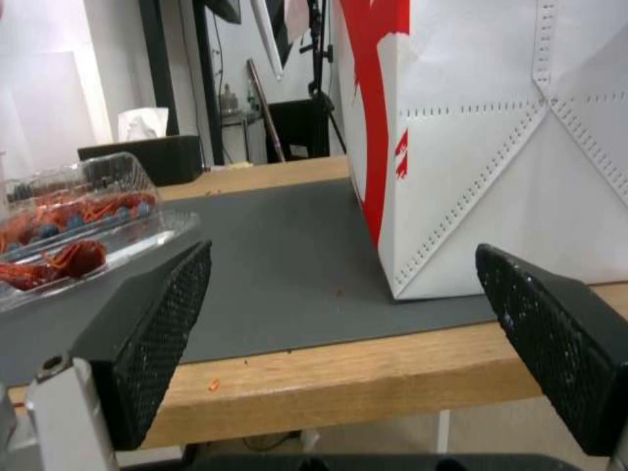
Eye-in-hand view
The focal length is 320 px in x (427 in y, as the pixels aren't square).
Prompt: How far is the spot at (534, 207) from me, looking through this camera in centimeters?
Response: It's roughly 19.8 centimetres from the lens.

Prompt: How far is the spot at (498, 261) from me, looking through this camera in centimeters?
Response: It's roughly 10.5 centimetres from the lens.

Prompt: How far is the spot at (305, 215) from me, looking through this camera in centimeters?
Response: It's roughly 42.3 centimetres from the lens.

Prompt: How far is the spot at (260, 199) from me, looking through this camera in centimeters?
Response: It's roughly 52.4 centimetres from the lens.

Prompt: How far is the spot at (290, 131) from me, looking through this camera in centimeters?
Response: It's roughly 272.1 centimetres from the lens.

